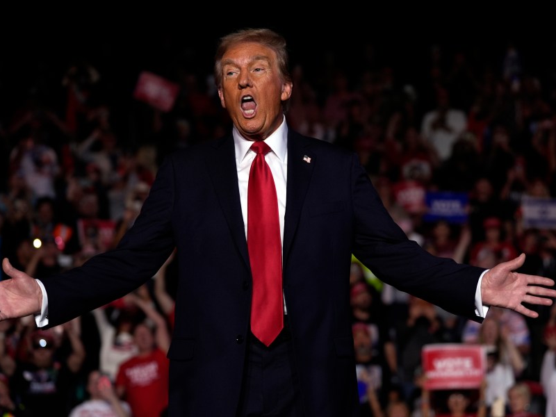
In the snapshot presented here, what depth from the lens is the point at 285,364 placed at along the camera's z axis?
230 inches

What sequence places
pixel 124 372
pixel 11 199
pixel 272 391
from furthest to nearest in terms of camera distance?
pixel 11 199 → pixel 124 372 → pixel 272 391

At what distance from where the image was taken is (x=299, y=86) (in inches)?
922

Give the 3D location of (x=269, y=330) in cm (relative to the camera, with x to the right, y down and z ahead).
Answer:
(-2, 31, 579)

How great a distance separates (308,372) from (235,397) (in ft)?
0.67

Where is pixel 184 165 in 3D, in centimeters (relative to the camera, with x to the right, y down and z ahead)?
(-26, -12, 631)

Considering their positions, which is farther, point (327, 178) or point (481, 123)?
point (481, 123)

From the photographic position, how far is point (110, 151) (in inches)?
820

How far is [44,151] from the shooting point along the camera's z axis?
65.0ft

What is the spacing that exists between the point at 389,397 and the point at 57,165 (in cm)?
542

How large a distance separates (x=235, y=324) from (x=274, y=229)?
29cm

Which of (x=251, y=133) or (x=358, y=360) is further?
(x=358, y=360)

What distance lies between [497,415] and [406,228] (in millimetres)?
3833

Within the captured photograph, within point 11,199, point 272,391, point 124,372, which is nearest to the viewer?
point 272,391

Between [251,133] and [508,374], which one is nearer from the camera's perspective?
[251,133]

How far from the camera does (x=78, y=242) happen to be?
17.9 meters

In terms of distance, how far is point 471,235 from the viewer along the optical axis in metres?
19.4

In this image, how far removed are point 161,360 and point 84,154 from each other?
5.73m

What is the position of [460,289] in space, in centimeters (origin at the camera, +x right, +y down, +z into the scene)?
(49, 22, 601)

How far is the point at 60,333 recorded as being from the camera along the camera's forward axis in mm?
15426

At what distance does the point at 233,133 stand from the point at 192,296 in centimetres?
61

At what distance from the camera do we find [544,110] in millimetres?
22992

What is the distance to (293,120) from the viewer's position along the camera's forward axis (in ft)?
74.6
